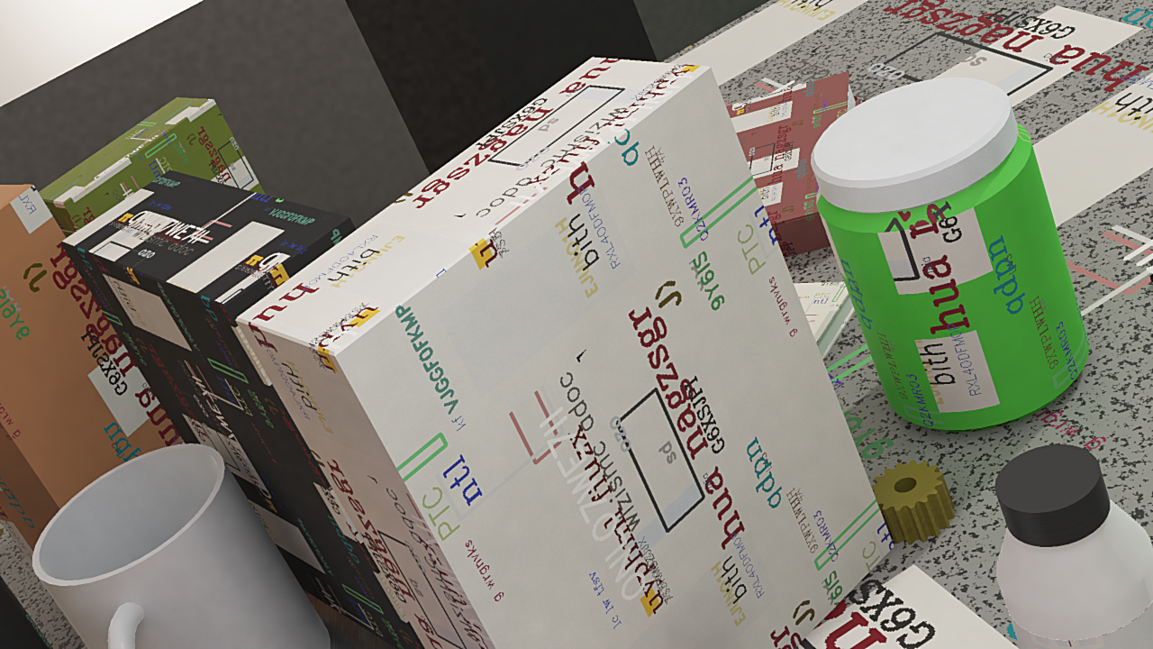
Prompt: Estimate the real-world distance between the spot at (746, 578) and the bottle near (1071, 555). [centimetres]
Response: 14.5 centimeters.

Prompt: Give the depth of the bottle near (1071, 555) relative to the camera. [centimetres]
Response: 48.5 centimeters.

Prompt: Is it more than 27 centimeters from the camera to the jar near (950, 254)? Answer yes or no.
Response: Yes.

Prompt: What's the camera depth reading for the spot at (188, 635), in centimetres?
Response: 67.8 centimeters.

Prompt: Between the box near (581, 387) and the gear near (913, 501), which is at greater depth?
Response: The gear.

